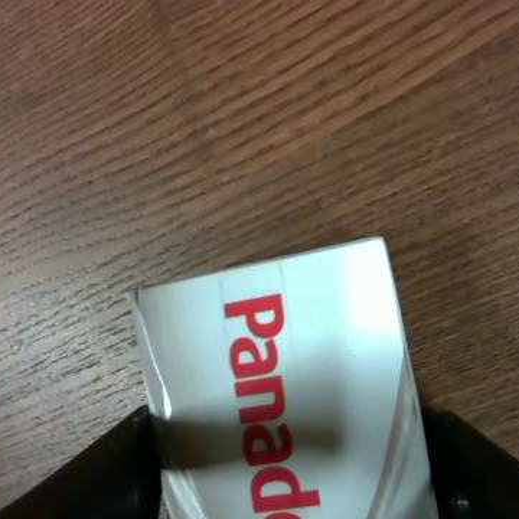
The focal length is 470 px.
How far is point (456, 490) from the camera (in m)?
0.08
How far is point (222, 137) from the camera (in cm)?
11.5
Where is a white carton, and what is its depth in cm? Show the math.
Position in the image: (278, 372)
Edge pixels: (156, 420), (412, 376)
Size in the image = sqrt((412 - 156)^2 + (420 - 376)^2) = 260 px
Real size: about 4.3 cm
Distance = focal length * real size / size in the image = 470 * 4.3 / 260 = 7.8 cm
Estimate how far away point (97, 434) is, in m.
0.12
